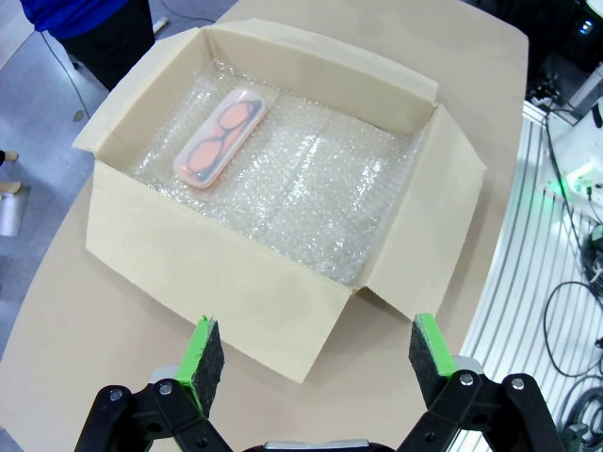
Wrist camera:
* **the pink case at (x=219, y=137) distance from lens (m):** 0.45
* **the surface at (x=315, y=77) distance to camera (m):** 0.45
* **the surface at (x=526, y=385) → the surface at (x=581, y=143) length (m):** 0.75
